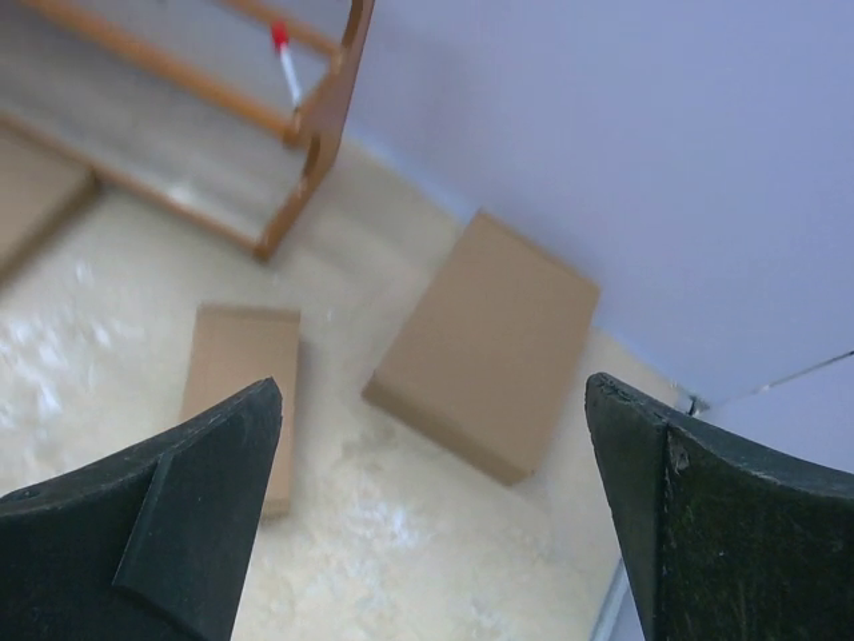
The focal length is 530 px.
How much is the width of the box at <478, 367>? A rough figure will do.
about 184 millimetres
